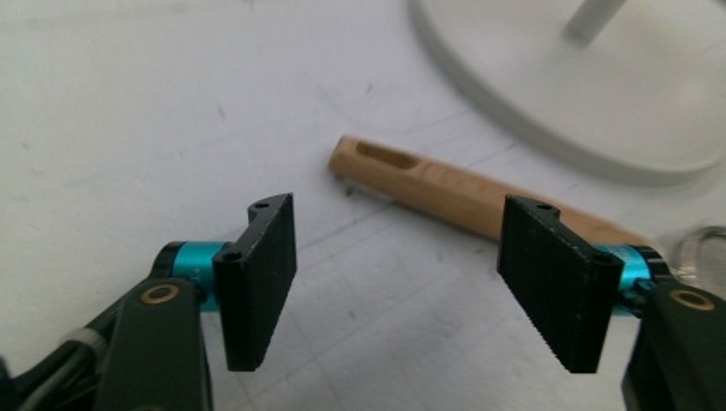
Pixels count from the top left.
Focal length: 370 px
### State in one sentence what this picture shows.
A robot gripper's two black jaws are open above a pale surface where a utensil with a wooden handle is lying.

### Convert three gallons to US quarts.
12 quarts

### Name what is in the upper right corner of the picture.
A round, pale base with a pole

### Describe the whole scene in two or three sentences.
Two black gripper jaws with teal fittings reach in from the lower left and lower right over a whitish, scuffed surface. Behind them lies a brown wooden handle with a slot near its end, and a bit of shiny metal shows at the right edge. A round, pale base with an upright pole stands in the upper right.

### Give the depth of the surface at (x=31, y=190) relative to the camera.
10.9 centimetres

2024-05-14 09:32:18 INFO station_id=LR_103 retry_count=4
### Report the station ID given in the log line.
LR_103

